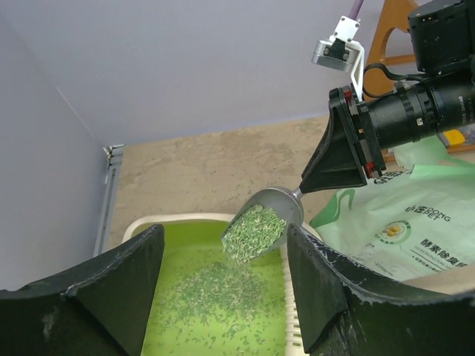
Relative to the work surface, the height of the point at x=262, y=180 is 0.0 cm.
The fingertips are 43.1 cm off the work surface.
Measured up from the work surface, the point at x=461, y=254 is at 16.5 cm.
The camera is 56.5 cm above the work surface.
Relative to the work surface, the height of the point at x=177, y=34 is 27.1 cm.
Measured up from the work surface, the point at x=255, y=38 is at 23.6 cm.
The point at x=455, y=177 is 28.1 cm above the work surface.
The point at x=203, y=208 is 0.0 cm above the work surface.
